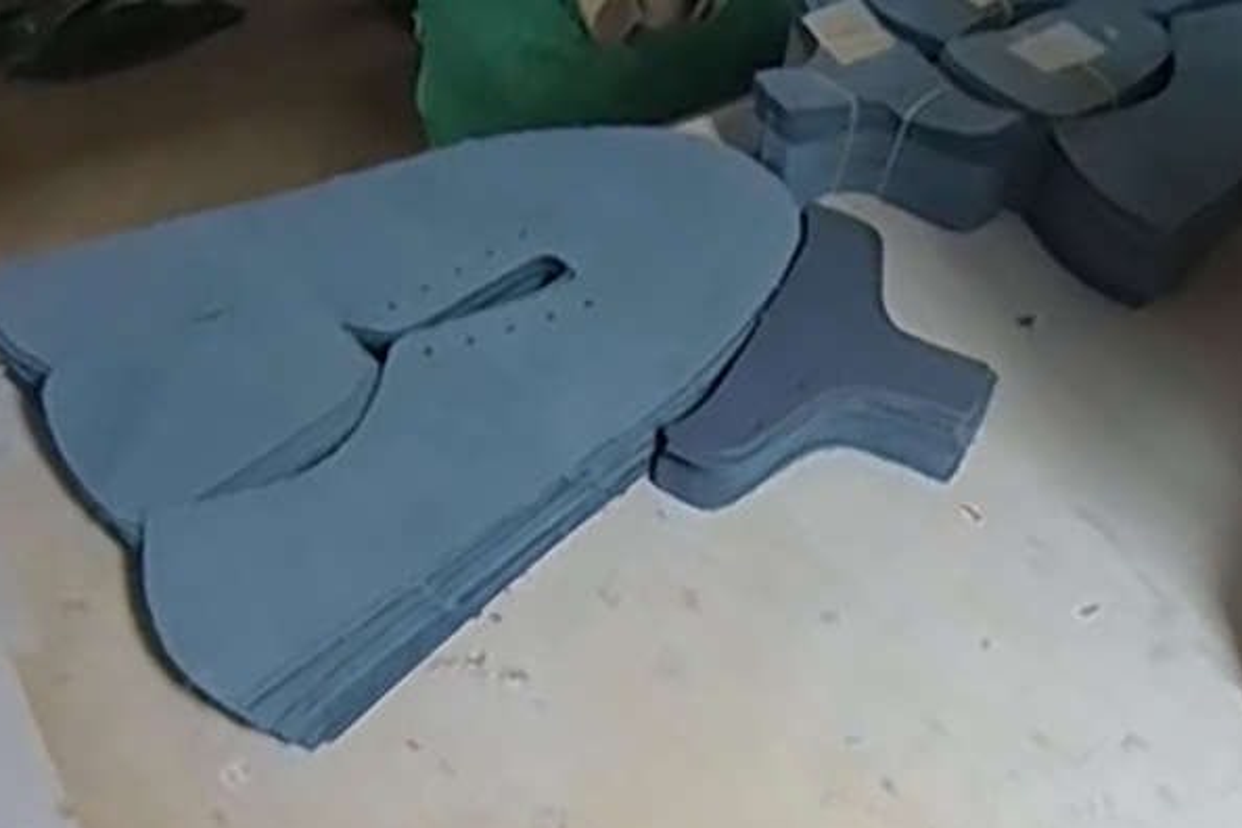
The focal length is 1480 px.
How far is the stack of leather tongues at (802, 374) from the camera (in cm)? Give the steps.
Edge pixels: (872, 227), (694, 506)
Real size ≈ 12.0 cm
Size in pixels = √((872 - 694)² + (506 - 227)²) = 331 px
Depth = focal length · real size / size in pixels = 1480 · 12.0 / 331 = 53.7 cm
